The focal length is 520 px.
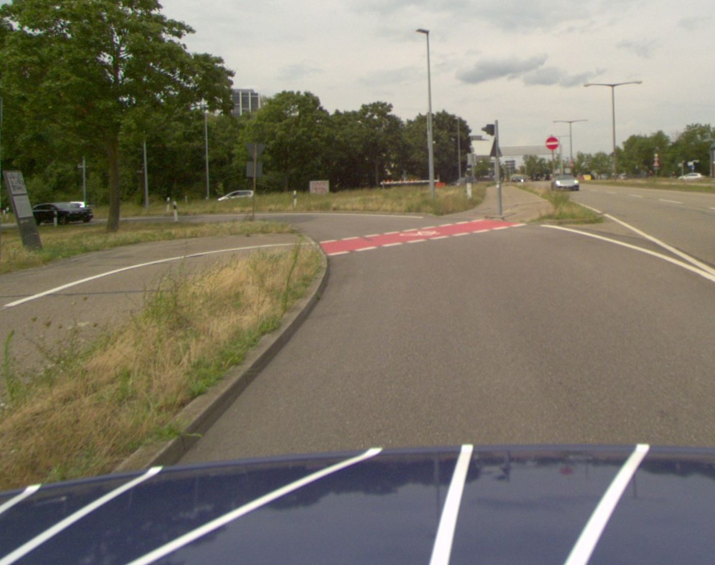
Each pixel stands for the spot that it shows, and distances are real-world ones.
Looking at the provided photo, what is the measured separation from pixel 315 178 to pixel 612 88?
43607 millimetres

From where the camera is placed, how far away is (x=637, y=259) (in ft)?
28.9

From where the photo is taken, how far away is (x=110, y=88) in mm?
21433

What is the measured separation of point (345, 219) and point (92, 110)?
35.9 ft

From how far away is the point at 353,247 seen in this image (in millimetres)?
14443

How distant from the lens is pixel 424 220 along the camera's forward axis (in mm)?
21232

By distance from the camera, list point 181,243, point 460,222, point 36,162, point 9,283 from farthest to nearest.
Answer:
point 36,162 → point 460,222 → point 181,243 → point 9,283

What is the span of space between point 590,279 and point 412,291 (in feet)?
9.15

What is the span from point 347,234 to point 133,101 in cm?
1038

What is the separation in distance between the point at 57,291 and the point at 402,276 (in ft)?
17.8

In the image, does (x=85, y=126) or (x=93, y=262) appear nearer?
(x=93, y=262)

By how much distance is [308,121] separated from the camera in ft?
193

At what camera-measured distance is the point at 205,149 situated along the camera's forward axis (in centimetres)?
6237

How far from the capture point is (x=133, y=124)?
20968 millimetres

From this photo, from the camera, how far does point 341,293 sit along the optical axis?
8422 mm

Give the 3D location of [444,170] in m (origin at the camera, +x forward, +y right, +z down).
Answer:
(76.31, 13.39, -16.68)

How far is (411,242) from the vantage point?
1417cm

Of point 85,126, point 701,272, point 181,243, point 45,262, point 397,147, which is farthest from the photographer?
point 397,147

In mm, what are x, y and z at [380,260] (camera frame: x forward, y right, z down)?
(11405, 571, -486)

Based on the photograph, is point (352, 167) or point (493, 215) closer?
point (493, 215)

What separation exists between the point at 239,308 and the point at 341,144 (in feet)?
182

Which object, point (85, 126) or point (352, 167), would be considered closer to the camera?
point (85, 126)

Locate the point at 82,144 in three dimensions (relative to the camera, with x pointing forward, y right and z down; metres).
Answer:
(25.72, -11.93, -6.37)
